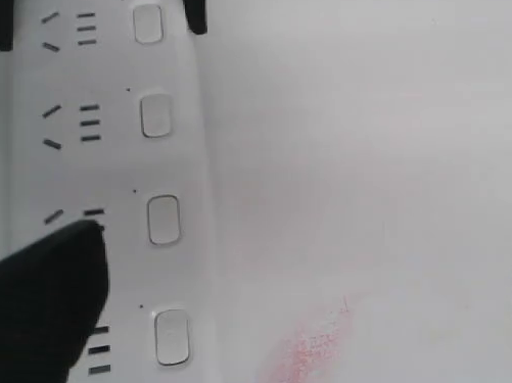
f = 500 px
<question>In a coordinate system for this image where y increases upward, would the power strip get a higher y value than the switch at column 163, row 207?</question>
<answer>yes</answer>
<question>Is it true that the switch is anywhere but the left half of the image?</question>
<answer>no</answer>
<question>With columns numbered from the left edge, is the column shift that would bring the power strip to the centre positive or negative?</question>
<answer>positive</answer>
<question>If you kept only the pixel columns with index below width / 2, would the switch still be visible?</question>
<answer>yes</answer>
